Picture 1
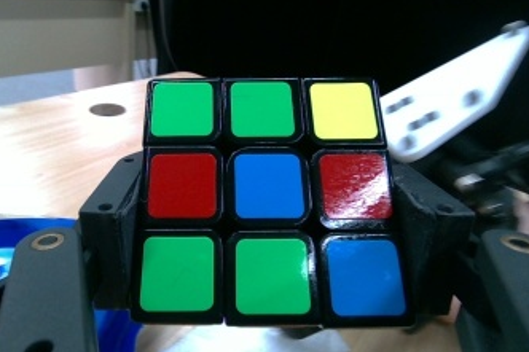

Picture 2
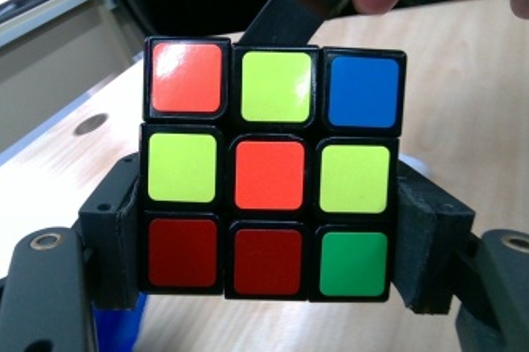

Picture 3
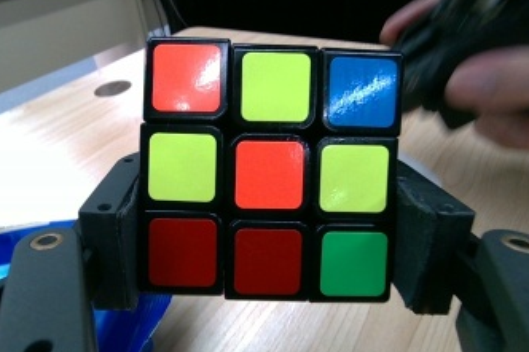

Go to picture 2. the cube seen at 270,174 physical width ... 0.6 inches
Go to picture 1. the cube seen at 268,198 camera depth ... 3.2 inches
